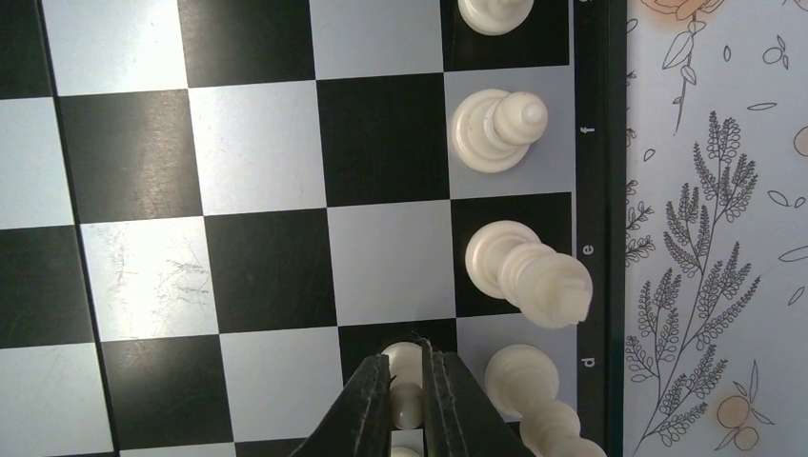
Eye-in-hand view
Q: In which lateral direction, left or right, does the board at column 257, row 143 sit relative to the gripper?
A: Left
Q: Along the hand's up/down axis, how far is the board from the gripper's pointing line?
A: 4.8 cm up
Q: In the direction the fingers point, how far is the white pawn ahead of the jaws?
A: 1.2 cm
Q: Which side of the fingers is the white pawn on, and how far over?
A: 0.3 cm left
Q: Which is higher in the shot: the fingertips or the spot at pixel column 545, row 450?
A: The fingertips
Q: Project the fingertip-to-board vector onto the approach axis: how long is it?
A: 2.9 cm
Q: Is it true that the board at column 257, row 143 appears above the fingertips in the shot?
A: Yes
